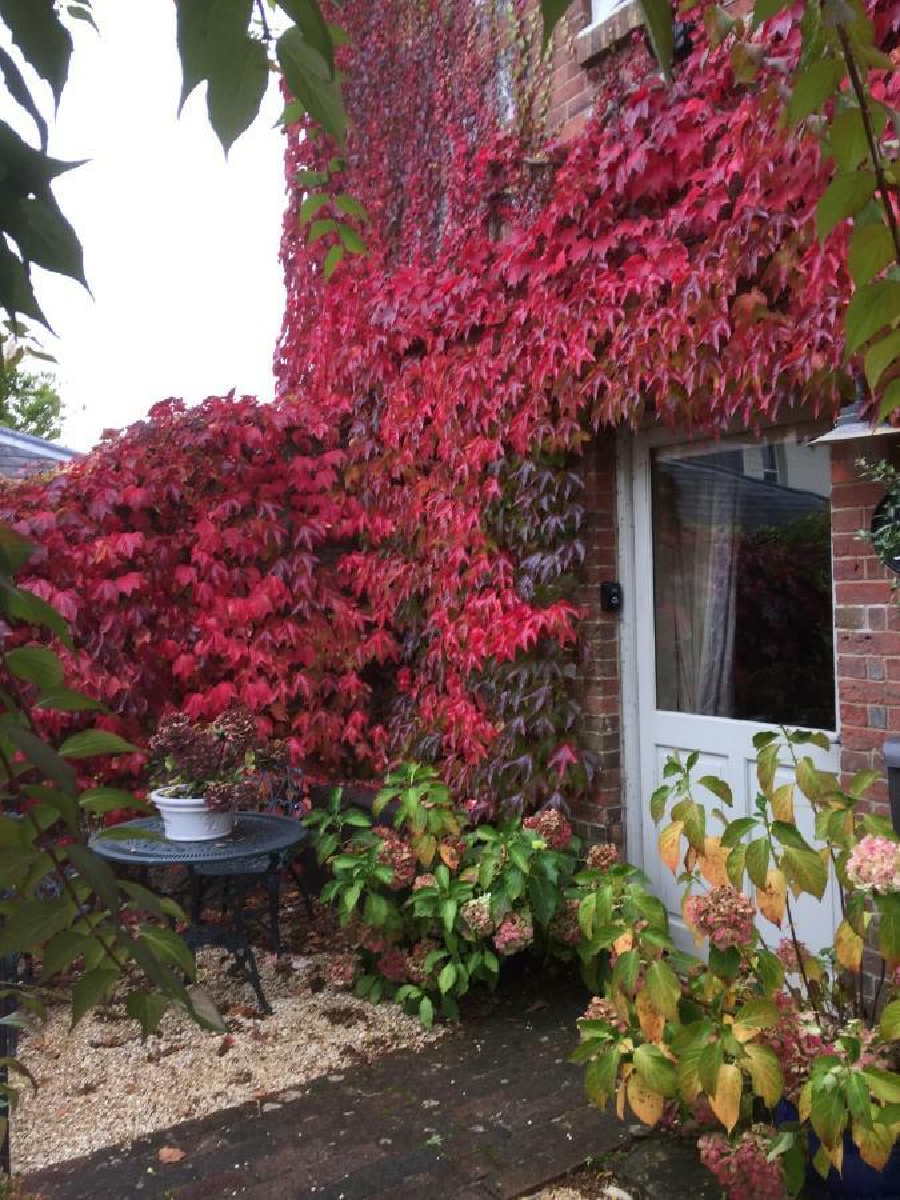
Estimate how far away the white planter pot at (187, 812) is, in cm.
400.0
